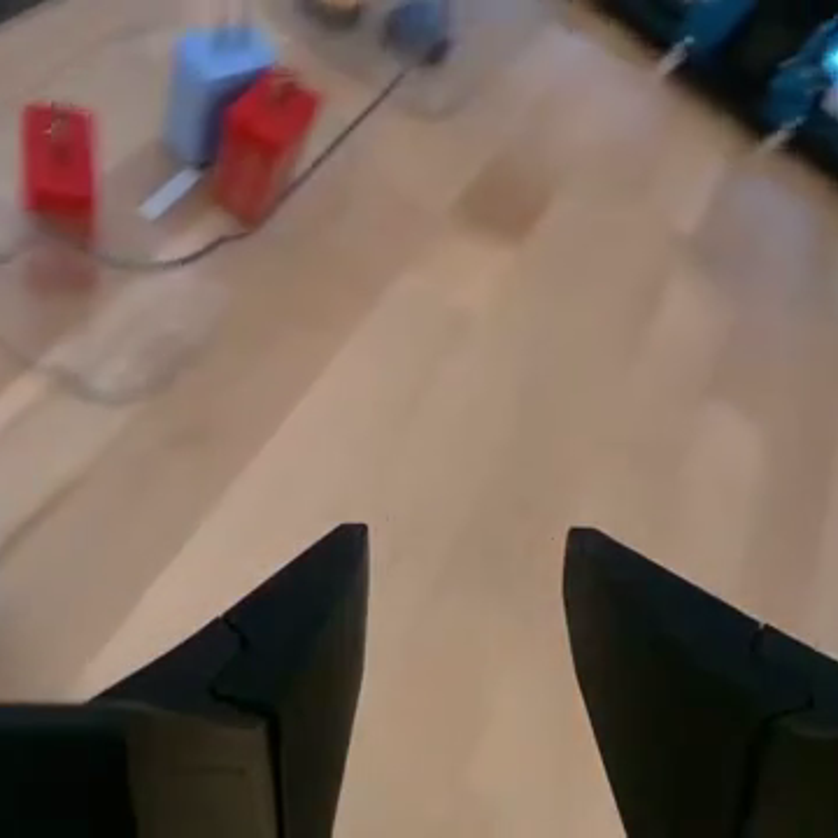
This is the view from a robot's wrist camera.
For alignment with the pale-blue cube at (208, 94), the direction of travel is left.
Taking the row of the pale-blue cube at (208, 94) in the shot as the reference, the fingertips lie below it.
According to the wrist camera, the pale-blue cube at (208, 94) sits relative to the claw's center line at 81 mm up.
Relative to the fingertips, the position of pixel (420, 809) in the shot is lower.
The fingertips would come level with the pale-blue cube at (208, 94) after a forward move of 278 mm.
